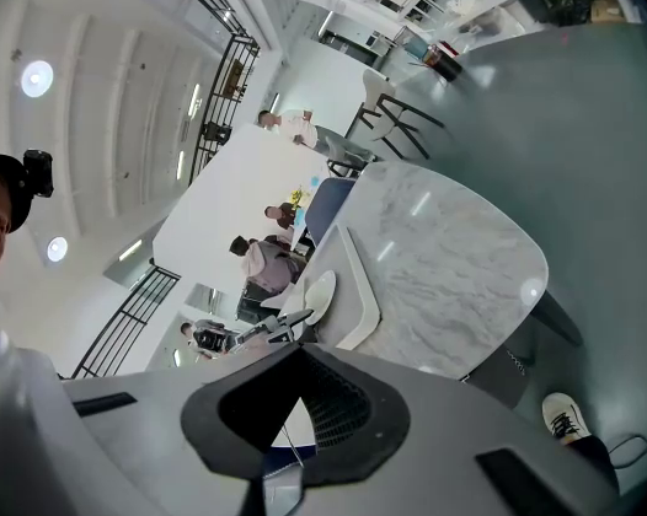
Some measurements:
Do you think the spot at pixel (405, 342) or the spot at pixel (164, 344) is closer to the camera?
spot at pixel (405, 342)

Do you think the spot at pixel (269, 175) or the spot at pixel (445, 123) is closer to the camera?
spot at pixel (445, 123)

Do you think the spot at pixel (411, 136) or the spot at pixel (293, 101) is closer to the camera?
spot at pixel (411, 136)

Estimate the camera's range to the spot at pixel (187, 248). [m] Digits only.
3.41

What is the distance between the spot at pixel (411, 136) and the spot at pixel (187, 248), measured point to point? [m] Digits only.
4.29

